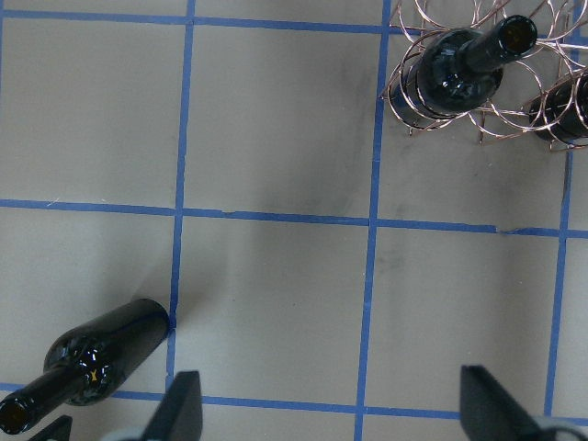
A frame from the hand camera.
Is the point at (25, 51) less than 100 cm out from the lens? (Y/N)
Y
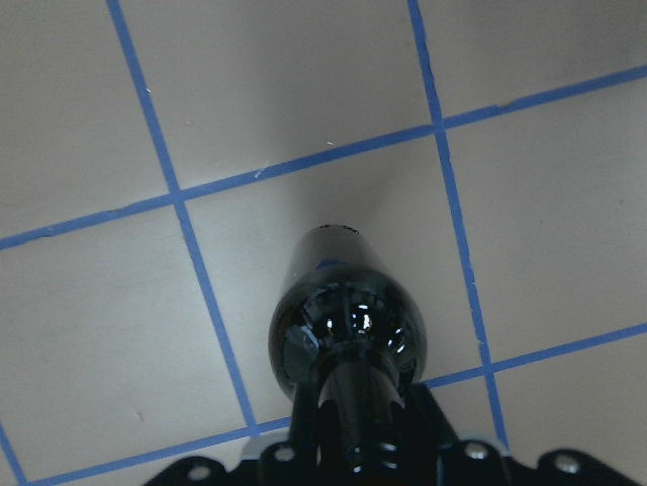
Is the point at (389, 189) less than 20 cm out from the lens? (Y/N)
N
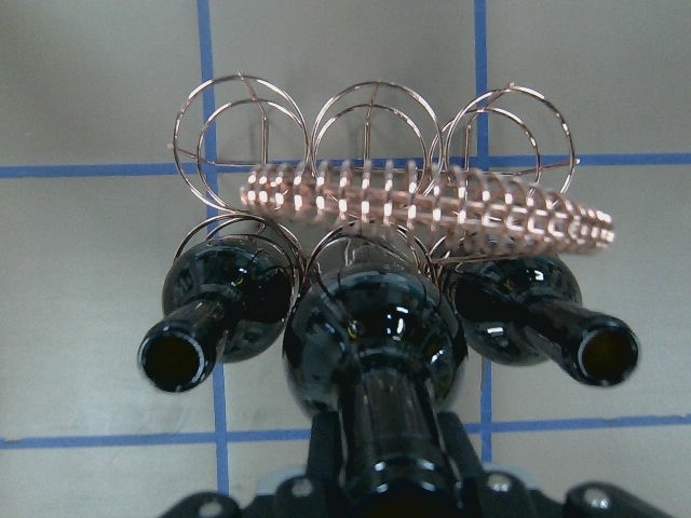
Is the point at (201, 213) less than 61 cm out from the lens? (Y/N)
Y
